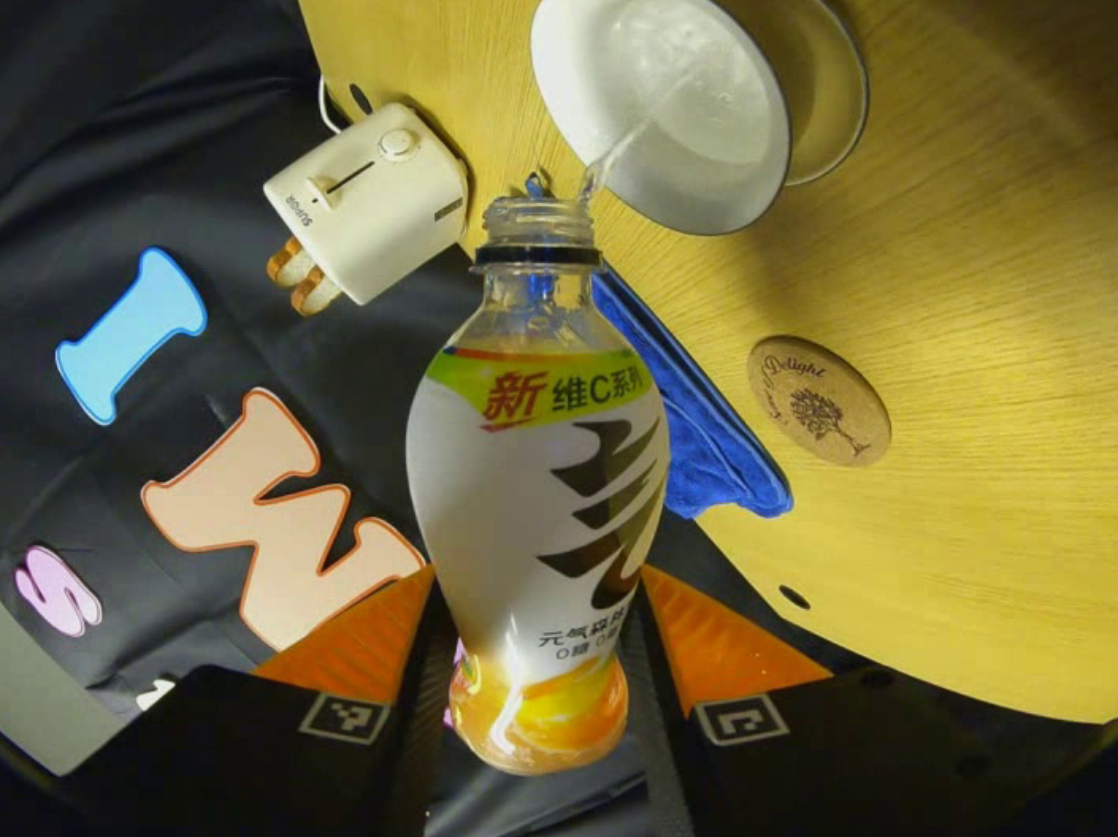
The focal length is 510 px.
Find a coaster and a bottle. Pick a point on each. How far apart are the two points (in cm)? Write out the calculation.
Coaster: at (819, 403), depth ~ 24.2 cm
Bottle: at (539, 500), depth ~ 8.9 cm
Gap across the image ~ 14.8 cm
Depth gap = 24.2 - 8.9 = 15.3 cm
Total distance = sqrt(gap across the image**2 + depth gap**2) = sqrt(14.8**2 + 15.3**2) = 21.3 cm
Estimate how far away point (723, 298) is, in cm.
26.2
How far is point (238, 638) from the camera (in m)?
0.560
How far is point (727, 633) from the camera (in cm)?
9.6
